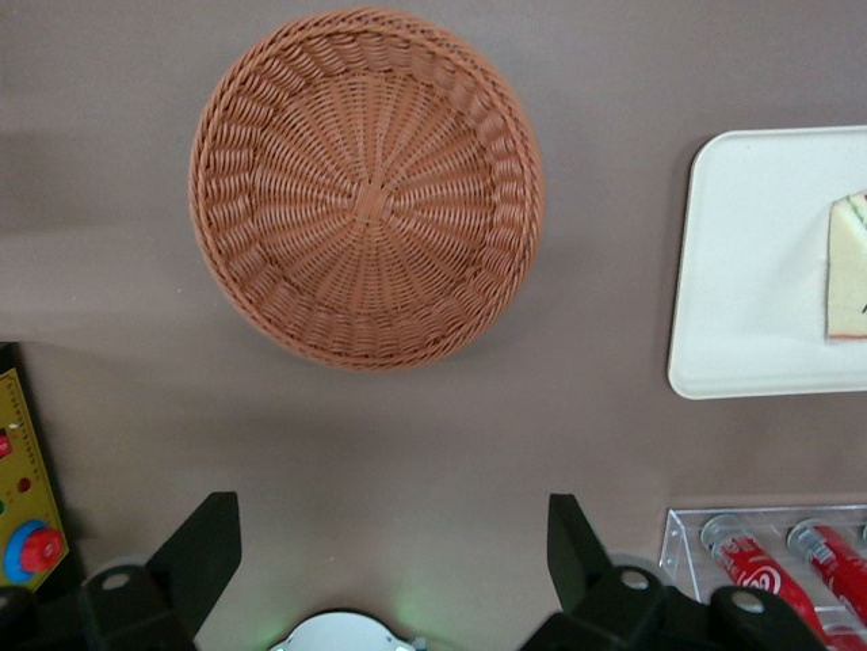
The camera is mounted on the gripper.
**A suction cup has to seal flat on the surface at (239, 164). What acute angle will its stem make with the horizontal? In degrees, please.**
about 36°

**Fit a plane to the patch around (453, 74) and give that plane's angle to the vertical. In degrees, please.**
about 25°

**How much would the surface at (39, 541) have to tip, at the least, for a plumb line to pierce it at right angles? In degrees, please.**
about 89°

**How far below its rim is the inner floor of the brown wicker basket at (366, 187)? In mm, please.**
about 48 millimetres

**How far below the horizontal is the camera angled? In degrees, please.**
about 71°

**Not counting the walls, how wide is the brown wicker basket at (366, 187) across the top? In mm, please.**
about 272 millimetres

